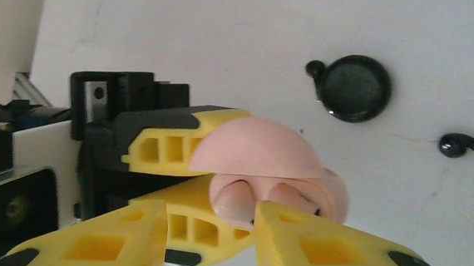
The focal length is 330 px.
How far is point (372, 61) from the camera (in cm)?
22.5
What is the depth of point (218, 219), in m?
0.127
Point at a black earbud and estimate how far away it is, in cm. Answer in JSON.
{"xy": [454, 144], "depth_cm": 19.8}
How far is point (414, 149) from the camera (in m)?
0.220
